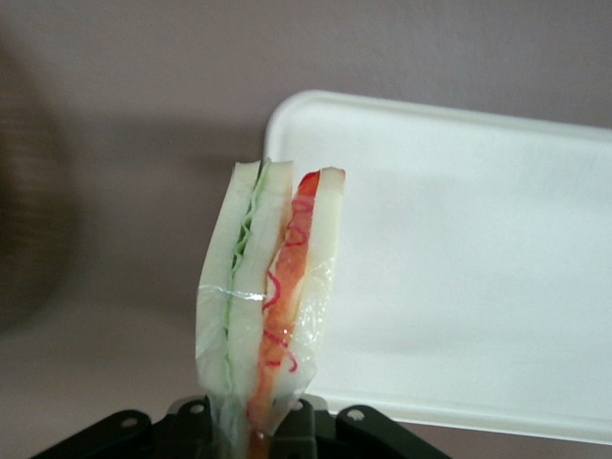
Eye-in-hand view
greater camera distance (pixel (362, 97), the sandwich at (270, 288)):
Pixel (362, 97).
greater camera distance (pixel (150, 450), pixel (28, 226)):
Pixel (28, 226).
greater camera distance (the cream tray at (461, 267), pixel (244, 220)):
The cream tray at (461, 267).
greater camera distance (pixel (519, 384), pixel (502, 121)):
Pixel (519, 384).
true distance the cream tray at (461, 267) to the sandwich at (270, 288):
21.4 cm.
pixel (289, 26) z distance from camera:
25.5 cm.
